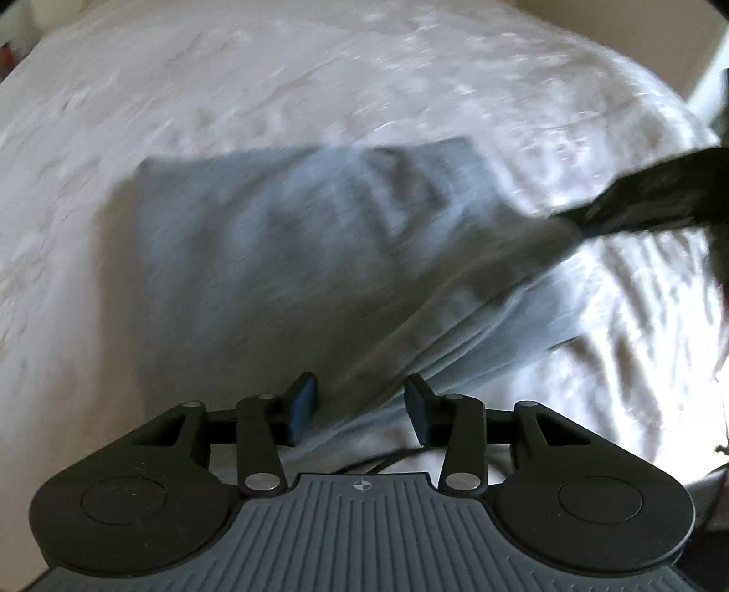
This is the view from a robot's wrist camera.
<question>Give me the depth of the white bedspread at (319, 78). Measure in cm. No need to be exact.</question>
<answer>approximately 31 cm</answer>
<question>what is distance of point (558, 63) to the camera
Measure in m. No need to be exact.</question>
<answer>approximately 0.39 m</answer>
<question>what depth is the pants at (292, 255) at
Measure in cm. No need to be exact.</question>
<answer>approximately 20 cm</answer>
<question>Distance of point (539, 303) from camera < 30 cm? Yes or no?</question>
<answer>yes</answer>
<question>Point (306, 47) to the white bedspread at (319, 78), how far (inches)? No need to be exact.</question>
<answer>approximately 4 in</answer>
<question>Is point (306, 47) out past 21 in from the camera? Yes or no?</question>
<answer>no</answer>
